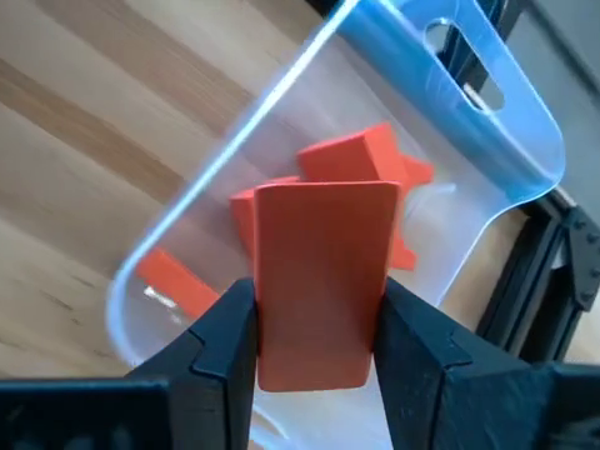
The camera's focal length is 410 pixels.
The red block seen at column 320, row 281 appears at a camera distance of 3.6 in.
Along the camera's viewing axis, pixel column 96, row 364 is 7.5 in out.
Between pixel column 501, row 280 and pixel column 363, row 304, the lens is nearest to pixel column 363, row 304.
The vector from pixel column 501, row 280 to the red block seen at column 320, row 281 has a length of 10.8 in.
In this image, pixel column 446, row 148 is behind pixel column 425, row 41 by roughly 2.6 in.
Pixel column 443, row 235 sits 11.4 in from the camera.
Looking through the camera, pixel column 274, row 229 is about 3.4 in away.
